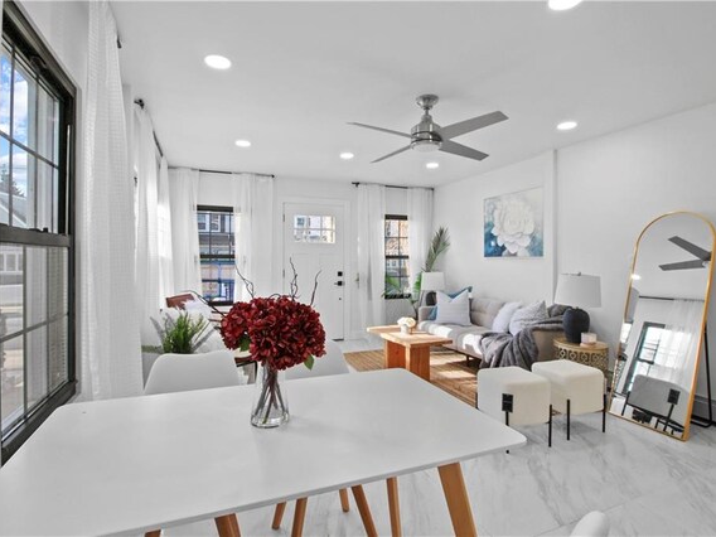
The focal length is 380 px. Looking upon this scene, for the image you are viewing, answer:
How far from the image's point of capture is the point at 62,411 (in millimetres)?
1287

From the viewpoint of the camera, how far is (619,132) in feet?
12.2

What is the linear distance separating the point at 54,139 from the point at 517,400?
3.03 metres

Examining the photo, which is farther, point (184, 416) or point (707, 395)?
point (707, 395)

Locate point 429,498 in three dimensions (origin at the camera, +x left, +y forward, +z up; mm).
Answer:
(-378, 2034, -1219)

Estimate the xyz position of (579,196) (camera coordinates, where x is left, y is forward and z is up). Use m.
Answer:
(-2.39, 4.14, 0.78)

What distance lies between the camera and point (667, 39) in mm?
2189

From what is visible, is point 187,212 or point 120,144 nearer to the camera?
point 120,144

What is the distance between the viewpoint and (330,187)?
6099 millimetres

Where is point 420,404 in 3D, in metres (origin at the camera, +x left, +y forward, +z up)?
(-0.22, 1.38, -0.49)

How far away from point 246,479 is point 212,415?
1.46 ft

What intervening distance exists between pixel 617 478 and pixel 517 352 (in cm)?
156

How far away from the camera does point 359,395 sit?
1.48 meters

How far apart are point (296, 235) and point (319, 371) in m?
4.18

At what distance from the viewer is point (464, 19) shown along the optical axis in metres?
2.01

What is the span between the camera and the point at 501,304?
16.4 feet

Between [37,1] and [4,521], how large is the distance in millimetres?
1769

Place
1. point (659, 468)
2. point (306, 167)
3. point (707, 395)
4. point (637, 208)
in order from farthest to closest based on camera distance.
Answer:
point (306, 167), point (637, 208), point (707, 395), point (659, 468)

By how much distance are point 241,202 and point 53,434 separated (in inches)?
185

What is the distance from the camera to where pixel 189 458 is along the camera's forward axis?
0.99 meters

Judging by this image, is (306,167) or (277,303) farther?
(306,167)

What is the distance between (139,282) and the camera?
2814 mm

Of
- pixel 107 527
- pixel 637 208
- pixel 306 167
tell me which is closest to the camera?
pixel 107 527
